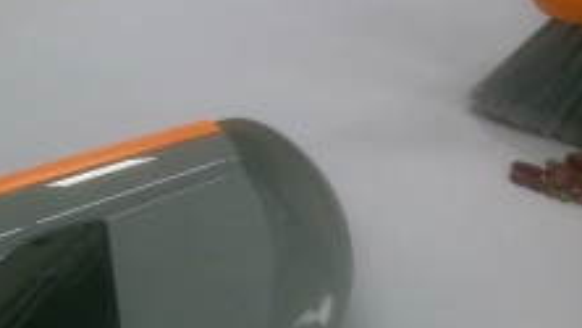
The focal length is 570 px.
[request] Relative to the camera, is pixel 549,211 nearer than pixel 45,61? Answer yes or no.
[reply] yes
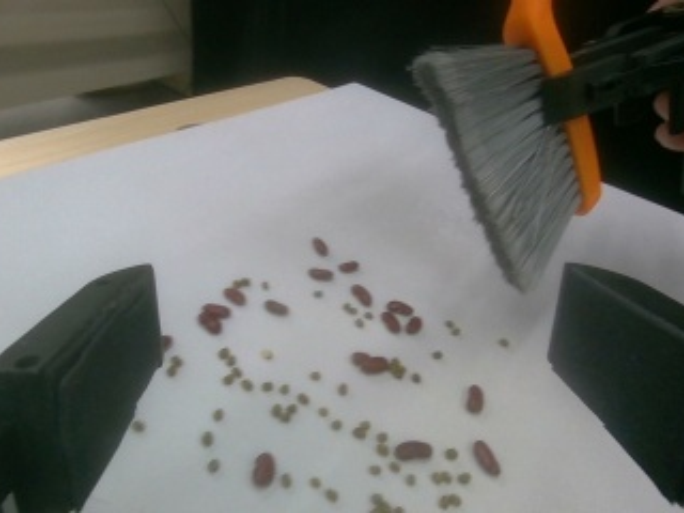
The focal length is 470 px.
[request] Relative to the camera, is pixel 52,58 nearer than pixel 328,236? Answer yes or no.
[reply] no
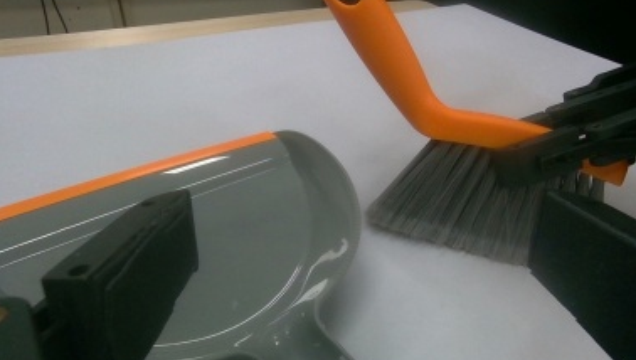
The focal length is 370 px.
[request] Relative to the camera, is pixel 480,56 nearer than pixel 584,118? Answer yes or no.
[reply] no
